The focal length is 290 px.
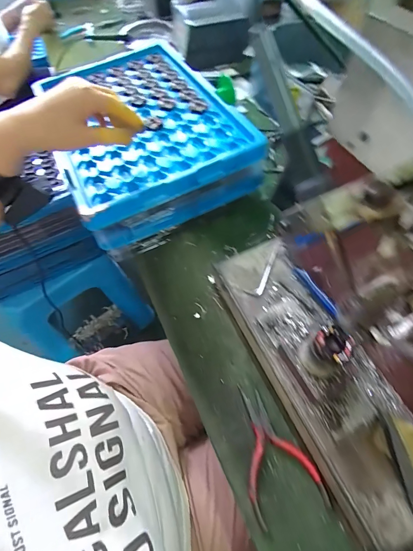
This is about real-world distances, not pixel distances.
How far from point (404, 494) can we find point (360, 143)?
0.942 feet

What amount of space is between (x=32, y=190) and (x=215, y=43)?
2.078 ft

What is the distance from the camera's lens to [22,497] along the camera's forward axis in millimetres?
195

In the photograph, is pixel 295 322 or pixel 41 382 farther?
pixel 295 322

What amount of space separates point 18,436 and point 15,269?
0.578 meters

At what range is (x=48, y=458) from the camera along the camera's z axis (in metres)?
0.220

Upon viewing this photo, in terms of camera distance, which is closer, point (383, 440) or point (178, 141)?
point (383, 440)

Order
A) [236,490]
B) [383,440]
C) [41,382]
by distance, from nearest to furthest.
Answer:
[41,382]
[383,440]
[236,490]

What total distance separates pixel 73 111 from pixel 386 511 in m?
0.470

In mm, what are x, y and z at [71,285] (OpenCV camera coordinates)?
(-376, 25, 799)

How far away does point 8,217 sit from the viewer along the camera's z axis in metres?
0.351

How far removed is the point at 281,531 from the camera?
29.5cm

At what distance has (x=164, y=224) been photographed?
0.419m

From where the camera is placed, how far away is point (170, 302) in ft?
1.324

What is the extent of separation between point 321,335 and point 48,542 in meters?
0.236

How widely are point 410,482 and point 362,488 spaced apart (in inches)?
1.57

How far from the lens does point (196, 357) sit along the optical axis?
37.4 cm

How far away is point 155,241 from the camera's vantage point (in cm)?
44.8

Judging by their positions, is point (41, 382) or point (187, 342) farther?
point (187, 342)

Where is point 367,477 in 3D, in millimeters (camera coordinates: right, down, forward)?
(136, 170, 268)

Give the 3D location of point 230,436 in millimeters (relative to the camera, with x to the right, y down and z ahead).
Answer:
(25, 172, 330)

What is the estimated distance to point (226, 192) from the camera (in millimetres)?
432

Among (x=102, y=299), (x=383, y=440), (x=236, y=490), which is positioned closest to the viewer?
(x=383, y=440)
